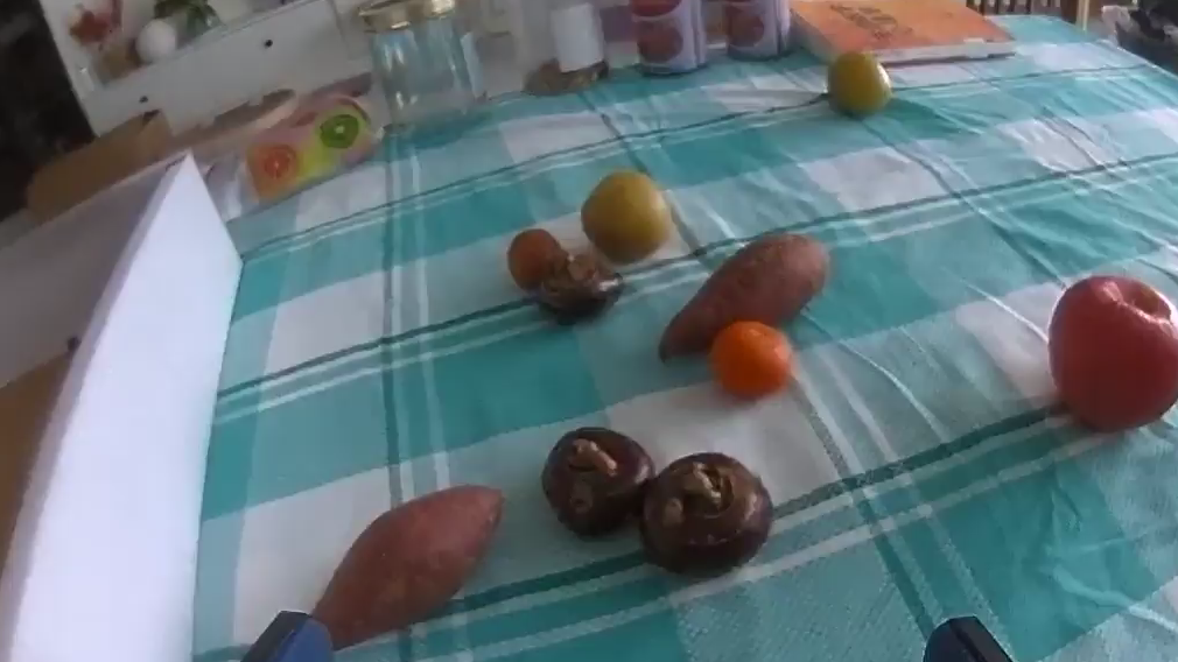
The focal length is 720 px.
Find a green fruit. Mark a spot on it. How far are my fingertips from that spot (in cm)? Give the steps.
Where the fingertips would meet: at (621, 602), depth ≈ 13.1 cm
Green fruit: at (622, 219), depth ≈ 37.5 cm
Ahead = object depth - fingertip depth = 37.5 - 13.1 = 24.4 cm
Right of the fingertips ≈ 0.0 cm
Down from the fingertips ≈ -13.9 cm
Distance = sqrt(ahead^2 + right^2 + down^2) = sqrt(24.4^2 + 0.0^2 + (-13.9)^2) = 28.1 cm
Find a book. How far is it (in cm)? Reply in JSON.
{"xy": [907, 29], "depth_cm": 58.6}
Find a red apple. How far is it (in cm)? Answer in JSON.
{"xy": [1114, 335], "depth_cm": 23.7}
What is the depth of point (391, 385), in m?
0.355
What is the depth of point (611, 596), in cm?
25.4
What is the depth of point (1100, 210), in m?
0.385
